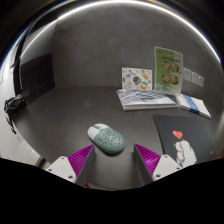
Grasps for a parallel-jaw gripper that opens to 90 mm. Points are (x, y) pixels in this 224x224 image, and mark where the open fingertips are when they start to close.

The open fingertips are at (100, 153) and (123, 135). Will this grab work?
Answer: Yes

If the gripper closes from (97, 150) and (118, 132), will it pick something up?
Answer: Yes

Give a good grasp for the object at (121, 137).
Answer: [[90, 146], [114, 128]]

